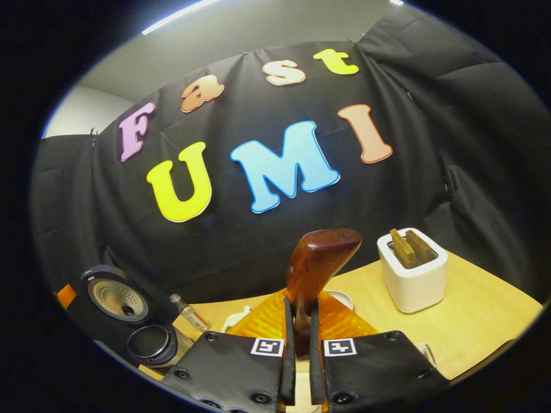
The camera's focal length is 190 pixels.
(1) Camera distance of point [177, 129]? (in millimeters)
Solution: 726 millimeters
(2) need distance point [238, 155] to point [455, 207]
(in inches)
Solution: 39.4 inches
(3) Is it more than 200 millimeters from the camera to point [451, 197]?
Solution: Yes
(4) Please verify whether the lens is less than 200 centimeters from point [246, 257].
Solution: Yes
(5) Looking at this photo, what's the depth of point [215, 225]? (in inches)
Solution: 28.4 inches
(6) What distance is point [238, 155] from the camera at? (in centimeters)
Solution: 70.8 centimeters
